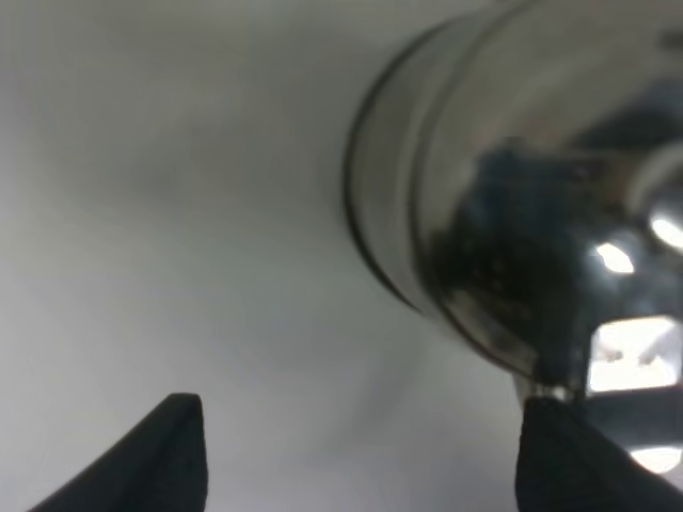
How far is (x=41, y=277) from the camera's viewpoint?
0.20 m

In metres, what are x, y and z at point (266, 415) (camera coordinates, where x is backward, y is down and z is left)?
(-0.200, 0.050, 0.023)

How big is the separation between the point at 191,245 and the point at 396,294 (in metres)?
0.06

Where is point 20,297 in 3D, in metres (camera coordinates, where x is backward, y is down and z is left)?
(-0.199, 0.014, 0.097)

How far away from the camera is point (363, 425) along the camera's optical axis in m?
0.20

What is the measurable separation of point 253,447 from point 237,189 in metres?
0.08

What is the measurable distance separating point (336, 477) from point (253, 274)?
6.8 cm

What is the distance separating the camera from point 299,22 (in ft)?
0.61

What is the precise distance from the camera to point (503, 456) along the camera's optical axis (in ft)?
0.65

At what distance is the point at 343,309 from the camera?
195mm

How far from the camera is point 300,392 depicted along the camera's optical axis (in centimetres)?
19.9

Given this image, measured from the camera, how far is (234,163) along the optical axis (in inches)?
7.54

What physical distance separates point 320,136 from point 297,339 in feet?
0.20

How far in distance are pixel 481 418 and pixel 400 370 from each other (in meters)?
0.03

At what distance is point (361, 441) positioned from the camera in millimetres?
200

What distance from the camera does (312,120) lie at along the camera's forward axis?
0.620 feet

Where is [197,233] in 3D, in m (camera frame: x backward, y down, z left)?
(-0.194, -0.006, 0.042)
